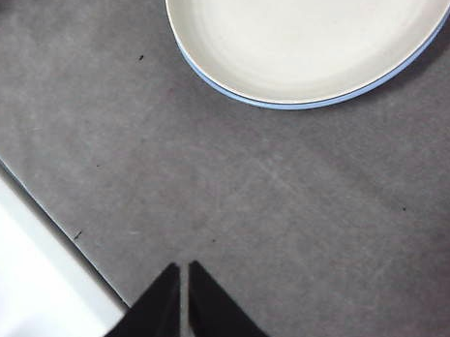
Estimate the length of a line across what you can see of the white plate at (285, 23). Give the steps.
Physical size ≈ 18.2 cm
Edges: (171, 24), (441, 24)
Apparent size = 441 − 171 = 270 px
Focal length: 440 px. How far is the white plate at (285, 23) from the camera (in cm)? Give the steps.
Depth = focal length × physical size ÷ apparent size = 440 × 18.2 ÷ 270 = 29.7 cm
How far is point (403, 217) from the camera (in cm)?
28.0
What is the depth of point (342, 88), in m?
0.294
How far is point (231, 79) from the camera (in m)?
0.322
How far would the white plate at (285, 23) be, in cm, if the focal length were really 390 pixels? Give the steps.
Depth = focal length × physical size ÷ apparent size = 390 × 18.2 ÷ 270 = 26.3 cm
